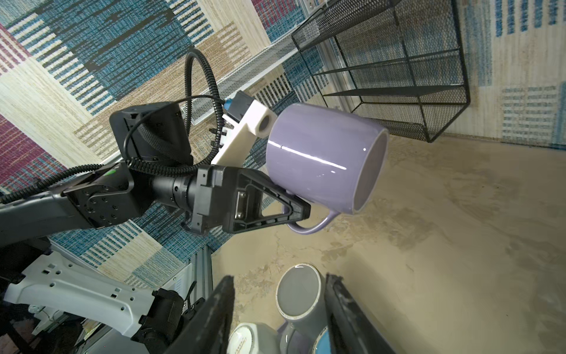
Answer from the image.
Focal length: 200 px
nearer item, the lavender mug near <321, 165> vs the spot at pixel <69, 75>	The lavender mug near <321, 165>.
shallower of the spot at pixel <255, 23> and the spot at pixel <164, 321>	The spot at pixel <164, 321>.
the spot at pixel <311, 191> distance from viewpoint	17 cm.
the spot at pixel <85, 327> vs the spot at pixel <514, 137> closest	The spot at pixel <514, 137>.
the spot at pixel <332, 268> distance from lens	41 cm.
the spot at pixel <514, 137> to the spot at pixel <311, 191> straight line	51 cm.
